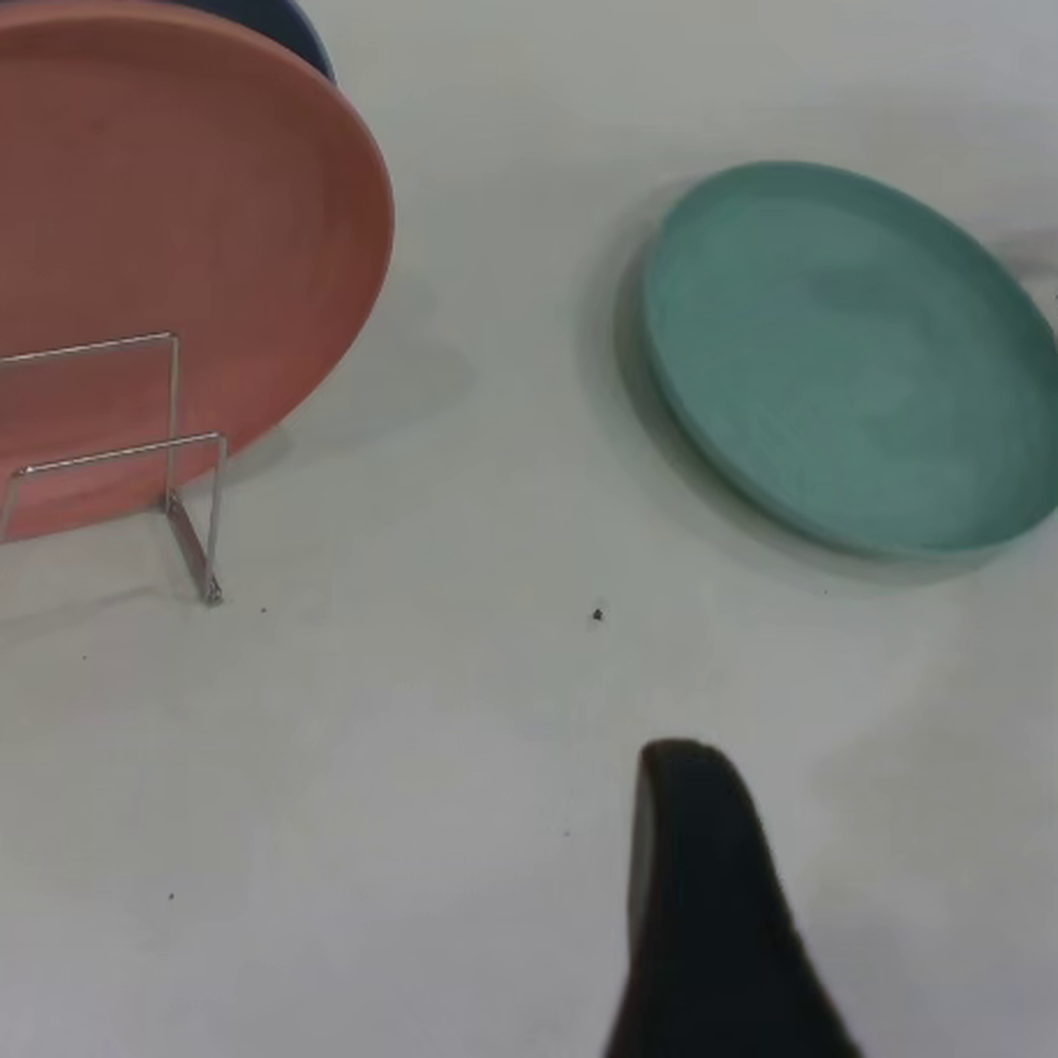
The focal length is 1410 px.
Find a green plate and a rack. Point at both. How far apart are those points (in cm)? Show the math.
Green plate: at (851, 354), depth ~ 60.6 cm
Rack: at (118, 453), depth ~ 46.0 cm
Offset across the image ~ 28.7 cm
Depth offset = 60.6 - 46.0 = 14.6 cm
Straight-line distance = sqrt(offset across the image**2 + depth offset**2) = sqrt(28.7**2 + 14.6**2) = 32.2 cm
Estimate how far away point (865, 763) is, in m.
0.51
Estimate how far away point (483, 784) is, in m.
0.47
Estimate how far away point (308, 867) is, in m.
0.44
